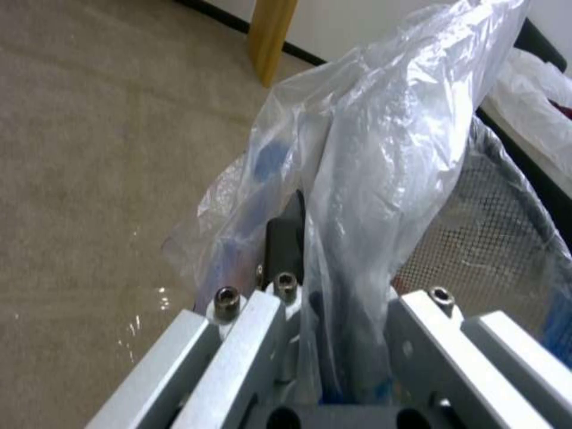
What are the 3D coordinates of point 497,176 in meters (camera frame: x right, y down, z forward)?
(0.130, -0.016, 0.177)

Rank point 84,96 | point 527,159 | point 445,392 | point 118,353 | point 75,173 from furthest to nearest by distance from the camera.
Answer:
point 527,159
point 84,96
point 75,173
point 118,353
point 445,392

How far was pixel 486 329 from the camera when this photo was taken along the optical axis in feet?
0.250

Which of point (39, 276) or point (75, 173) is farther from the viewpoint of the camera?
point (75, 173)

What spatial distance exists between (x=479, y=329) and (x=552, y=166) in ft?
7.042

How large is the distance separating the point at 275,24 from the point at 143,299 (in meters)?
1.072

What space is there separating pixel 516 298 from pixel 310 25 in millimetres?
1798

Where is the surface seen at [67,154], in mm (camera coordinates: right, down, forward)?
(-508, -100, 672)

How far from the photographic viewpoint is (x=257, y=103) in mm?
1248

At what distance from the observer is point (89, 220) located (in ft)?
1.989

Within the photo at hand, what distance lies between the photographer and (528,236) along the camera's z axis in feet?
0.579

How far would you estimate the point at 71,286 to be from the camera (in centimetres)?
51.9

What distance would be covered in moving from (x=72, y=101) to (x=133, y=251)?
41.0 centimetres

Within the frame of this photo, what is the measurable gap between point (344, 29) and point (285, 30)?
29.02 inches

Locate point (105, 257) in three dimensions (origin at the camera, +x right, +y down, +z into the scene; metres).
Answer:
(-0.360, 0.068, 0.577)

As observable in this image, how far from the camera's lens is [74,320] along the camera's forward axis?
1.615ft

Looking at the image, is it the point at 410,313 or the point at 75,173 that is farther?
the point at 75,173

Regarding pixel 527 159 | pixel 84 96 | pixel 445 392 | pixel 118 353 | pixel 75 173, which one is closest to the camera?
pixel 445 392

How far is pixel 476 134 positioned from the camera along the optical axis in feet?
0.554

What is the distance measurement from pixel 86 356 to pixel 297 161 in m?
0.515

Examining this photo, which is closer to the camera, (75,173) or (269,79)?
(75,173)

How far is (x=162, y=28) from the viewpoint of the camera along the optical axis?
1.240 metres

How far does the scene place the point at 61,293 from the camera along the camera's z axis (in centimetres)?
50.6
